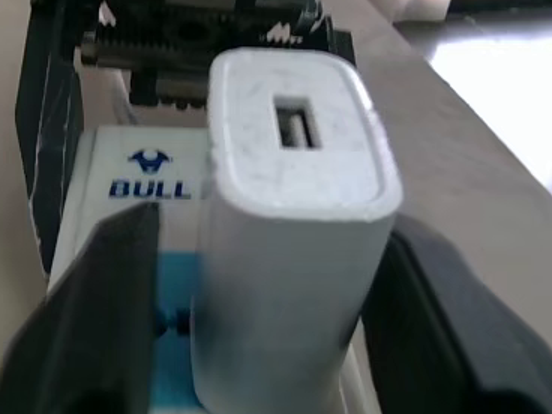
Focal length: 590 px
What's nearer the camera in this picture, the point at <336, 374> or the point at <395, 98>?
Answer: The point at <336, 374>
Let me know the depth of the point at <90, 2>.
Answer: 142 mm
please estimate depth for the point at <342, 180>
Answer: 73 mm
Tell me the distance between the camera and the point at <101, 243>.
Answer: 84 mm
